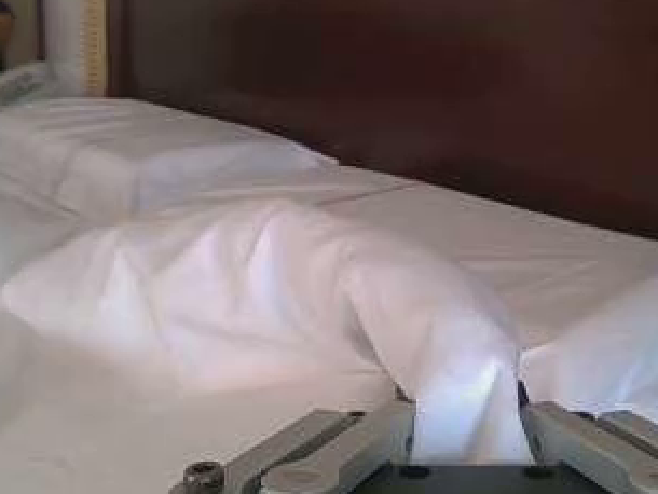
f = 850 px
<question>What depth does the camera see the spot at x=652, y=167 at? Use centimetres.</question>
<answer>It's about 101.5 centimetres away.</answer>
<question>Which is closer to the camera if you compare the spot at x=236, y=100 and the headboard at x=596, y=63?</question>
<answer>Closer: the headboard at x=596, y=63</answer>
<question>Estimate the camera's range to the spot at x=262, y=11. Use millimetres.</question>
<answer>The spot at x=262, y=11 sits about 1626 millimetres away.</answer>
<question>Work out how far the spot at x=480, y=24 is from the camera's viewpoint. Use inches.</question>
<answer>It's roughly 47.1 inches from the lens.</answer>
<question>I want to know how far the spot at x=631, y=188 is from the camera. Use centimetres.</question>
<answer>About 104.4 centimetres.</answer>
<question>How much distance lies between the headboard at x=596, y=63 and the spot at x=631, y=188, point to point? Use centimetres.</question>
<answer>That's roughly 16.8 centimetres.</answer>
